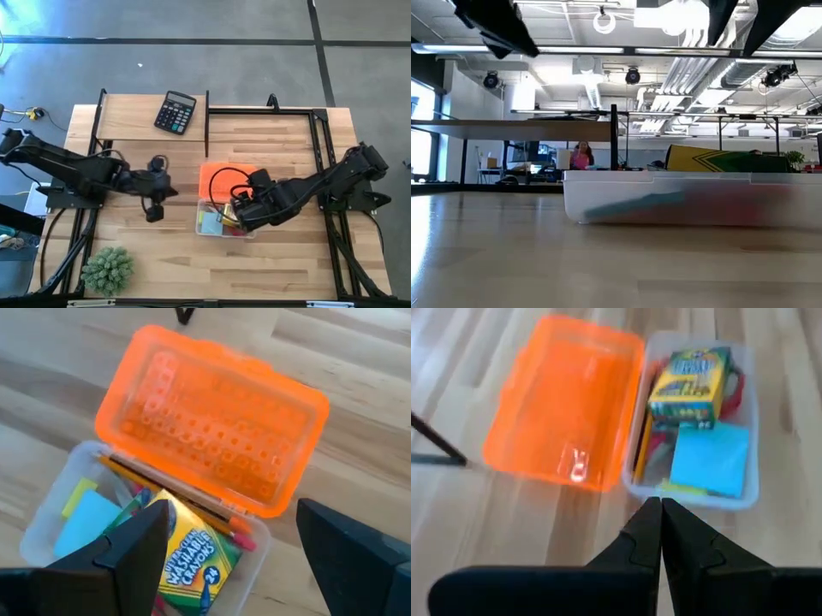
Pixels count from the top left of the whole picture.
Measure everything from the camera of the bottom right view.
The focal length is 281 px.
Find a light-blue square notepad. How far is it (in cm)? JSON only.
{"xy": [709, 460], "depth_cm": 29.7}
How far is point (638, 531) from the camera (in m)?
0.075
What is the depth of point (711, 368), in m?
0.306
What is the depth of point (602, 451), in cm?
32.3
